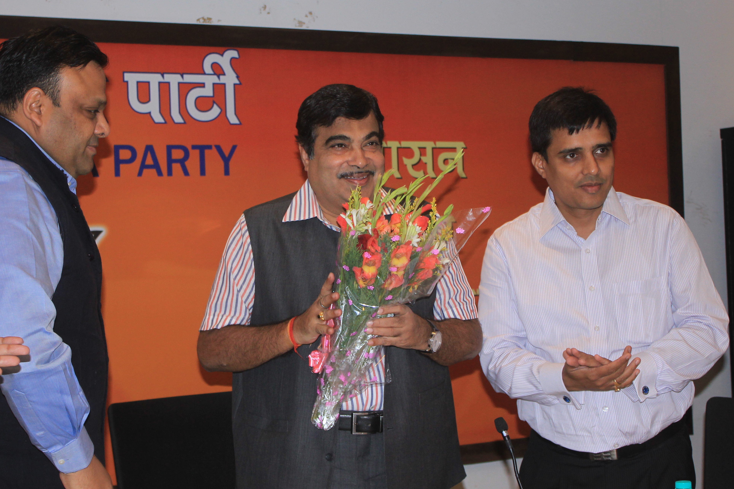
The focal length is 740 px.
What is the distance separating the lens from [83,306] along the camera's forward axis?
1.86 meters

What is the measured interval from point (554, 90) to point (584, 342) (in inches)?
86.5

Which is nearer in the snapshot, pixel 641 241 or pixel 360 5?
pixel 641 241

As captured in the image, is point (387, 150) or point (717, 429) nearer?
point (717, 429)

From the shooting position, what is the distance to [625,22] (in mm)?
4349

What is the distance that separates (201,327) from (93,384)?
16.4 inches

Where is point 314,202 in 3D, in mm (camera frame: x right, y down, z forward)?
(-159, -127, 2242)

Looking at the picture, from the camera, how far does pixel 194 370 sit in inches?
141

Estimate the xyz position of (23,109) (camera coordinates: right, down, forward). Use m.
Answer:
(-0.88, -0.35, 1.87)

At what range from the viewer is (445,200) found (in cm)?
399

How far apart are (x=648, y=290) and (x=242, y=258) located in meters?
1.30

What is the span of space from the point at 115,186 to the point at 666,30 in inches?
129

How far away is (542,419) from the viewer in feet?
7.81

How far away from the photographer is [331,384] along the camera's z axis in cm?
197

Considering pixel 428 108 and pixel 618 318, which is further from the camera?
pixel 428 108

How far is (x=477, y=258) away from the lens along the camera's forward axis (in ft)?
13.0

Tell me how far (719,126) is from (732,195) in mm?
445

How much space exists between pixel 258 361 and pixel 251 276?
284mm

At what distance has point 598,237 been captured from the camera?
2.50 metres

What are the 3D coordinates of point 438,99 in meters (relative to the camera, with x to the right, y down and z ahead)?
(0.39, -0.78, 3.98)

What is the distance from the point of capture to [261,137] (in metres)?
3.68
